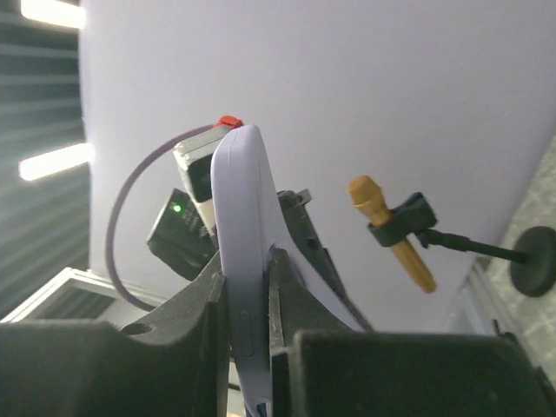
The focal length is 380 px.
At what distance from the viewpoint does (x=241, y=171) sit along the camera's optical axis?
97 millimetres

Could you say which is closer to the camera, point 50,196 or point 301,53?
point 301,53

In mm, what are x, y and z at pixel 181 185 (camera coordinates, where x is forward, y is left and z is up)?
(815, 212, 50)

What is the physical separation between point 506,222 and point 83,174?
2829 mm

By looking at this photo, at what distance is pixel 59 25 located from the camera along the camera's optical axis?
7.466ft

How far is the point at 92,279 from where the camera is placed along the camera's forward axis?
93.8 centimetres

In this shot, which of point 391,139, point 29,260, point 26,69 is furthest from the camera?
point 29,260

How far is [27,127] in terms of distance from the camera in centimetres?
220.9

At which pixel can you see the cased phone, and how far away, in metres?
(241, 201), 0.098 metres

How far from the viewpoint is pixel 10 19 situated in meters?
1.962

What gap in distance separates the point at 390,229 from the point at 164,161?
1.599 feet

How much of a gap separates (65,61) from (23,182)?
0.822 metres

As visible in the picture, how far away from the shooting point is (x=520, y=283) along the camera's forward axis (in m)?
0.593

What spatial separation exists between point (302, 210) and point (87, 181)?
9.848 feet

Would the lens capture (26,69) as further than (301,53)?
Yes

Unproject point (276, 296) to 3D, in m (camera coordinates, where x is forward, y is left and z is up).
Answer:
(0.094, 0.000, -0.022)

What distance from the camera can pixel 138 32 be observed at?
71.6cm

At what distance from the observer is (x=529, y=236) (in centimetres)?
59.6
